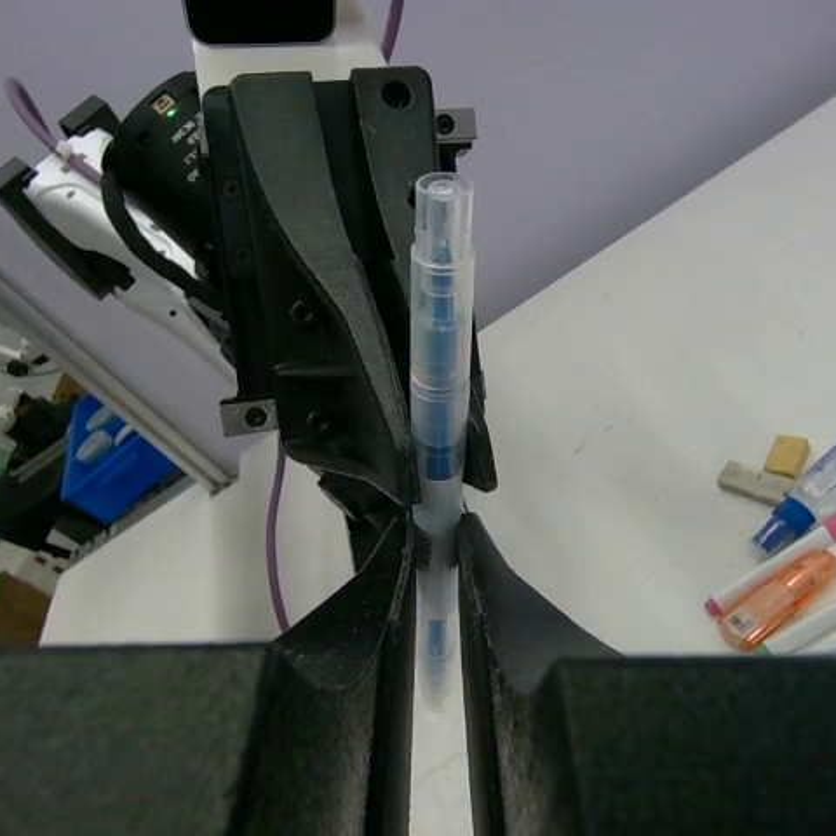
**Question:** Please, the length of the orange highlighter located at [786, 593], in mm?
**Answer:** 87 mm

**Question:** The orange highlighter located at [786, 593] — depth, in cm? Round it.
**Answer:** 43 cm

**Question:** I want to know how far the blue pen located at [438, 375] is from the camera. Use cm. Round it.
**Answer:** 11 cm

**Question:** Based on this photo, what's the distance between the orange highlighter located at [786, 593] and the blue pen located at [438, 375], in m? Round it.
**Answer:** 0.40 m

